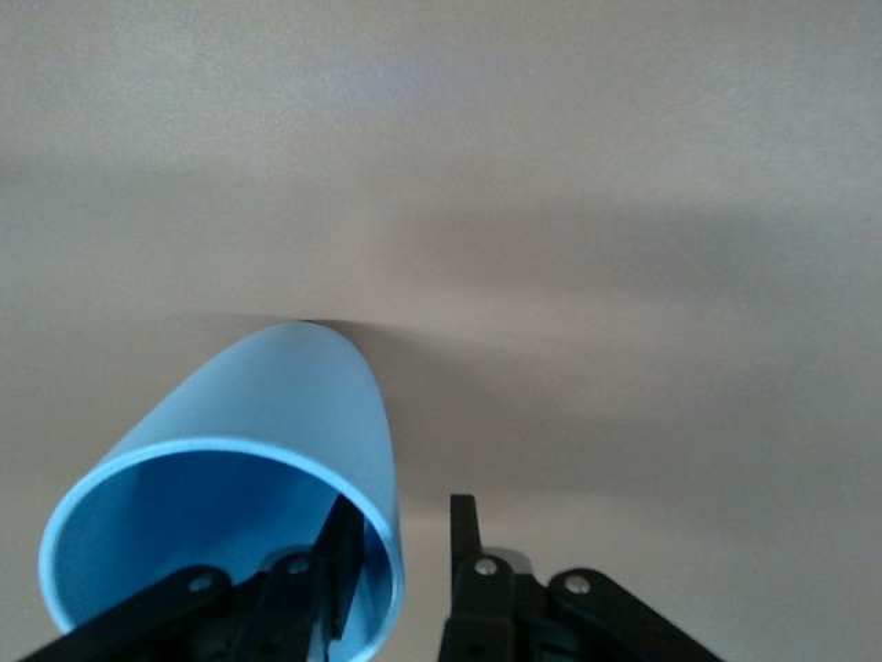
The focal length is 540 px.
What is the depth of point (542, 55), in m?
0.178
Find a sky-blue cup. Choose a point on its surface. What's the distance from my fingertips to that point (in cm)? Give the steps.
Where the fingertips would meet: at (409, 527), depth ≈ 16.4 cm
Sky-blue cup: at (230, 475), depth ≈ 18.7 cm
Ahead = object depth - fingertip depth = 18.7 - 16.4 = 2.3 cm
Right of the fingertips ≈ -6.5 cm
Down from the fingertips ≈ -1.0 cm
Straight-line distance = √(ahead² + right² + down²) = √(2.3² + (-6.5)² + (-1.0)²) = 7.0 cm
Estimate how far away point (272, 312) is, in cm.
20.8
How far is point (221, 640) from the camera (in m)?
0.103
